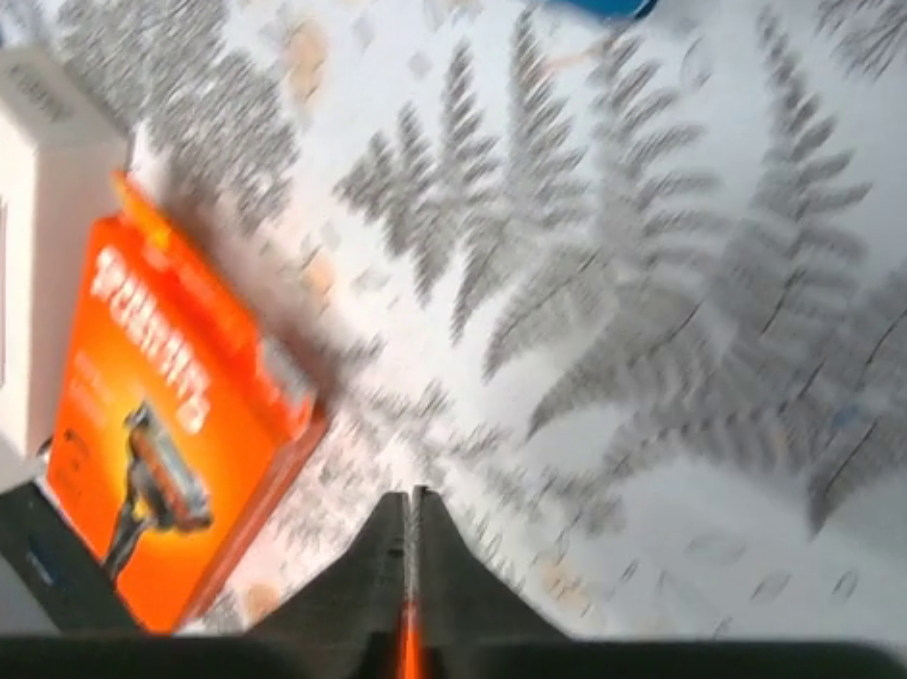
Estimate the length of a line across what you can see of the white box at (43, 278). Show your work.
Physical span ≈ 16.1 cm
Edge pixels: (35, 46), (49, 436)
Span in the image = √((49 - 35)² + (436 - 46)²) = 390 px
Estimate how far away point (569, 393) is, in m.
0.177
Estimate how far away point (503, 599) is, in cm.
9.1
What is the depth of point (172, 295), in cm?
23.4
